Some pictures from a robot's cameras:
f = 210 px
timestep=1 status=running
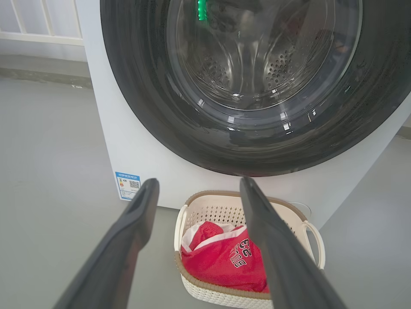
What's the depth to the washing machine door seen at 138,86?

Close to 14.4 inches.

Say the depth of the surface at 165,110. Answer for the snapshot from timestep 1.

Somewhere near 15.5 inches.

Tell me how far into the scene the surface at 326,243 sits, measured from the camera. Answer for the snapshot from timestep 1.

Around 24.3 inches.

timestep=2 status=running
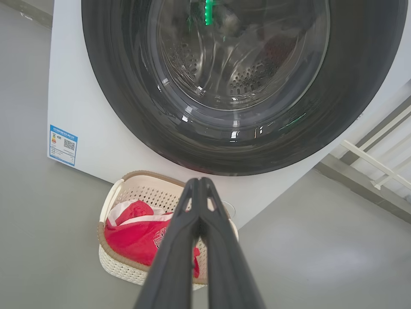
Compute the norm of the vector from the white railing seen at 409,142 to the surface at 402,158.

Approximately 6.0 inches.

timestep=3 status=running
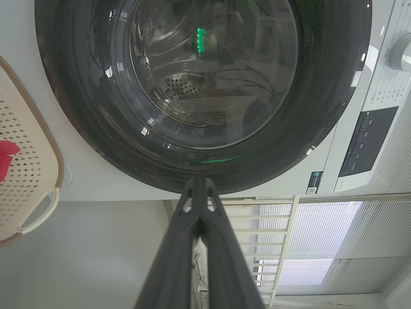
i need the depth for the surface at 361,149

Its depth is about 17.5 inches.

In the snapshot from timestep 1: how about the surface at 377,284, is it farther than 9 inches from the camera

yes

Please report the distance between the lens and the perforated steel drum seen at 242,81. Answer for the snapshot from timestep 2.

Maybe 17.0 inches.

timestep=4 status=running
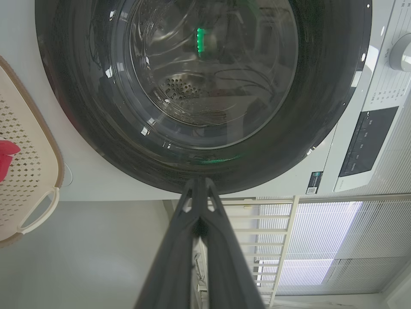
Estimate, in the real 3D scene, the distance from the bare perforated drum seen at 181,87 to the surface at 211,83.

About 2.3 inches, straight-line.

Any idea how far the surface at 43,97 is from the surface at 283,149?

I get 18.2 inches.

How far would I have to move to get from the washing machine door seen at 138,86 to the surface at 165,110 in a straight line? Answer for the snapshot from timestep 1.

Roughly 2.5 inches in a straight line.

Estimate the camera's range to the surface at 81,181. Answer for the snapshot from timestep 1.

The camera is 27.4 inches from the surface at 81,181.

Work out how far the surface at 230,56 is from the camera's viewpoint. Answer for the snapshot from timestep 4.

Depth: 14.8 inches.

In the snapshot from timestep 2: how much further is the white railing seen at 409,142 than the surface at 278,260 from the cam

Approximately 32.5 inches.

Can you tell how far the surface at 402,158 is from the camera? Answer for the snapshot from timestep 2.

64.6 inches, roughly.

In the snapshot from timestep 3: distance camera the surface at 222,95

The camera is 16.1 inches from the surface at 222,95.

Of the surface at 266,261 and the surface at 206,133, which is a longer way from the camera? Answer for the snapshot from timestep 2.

I think the surface at 266,261.

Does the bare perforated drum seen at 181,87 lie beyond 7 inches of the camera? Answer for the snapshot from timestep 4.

yes

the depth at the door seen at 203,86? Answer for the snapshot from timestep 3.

That's 16.0 inches.

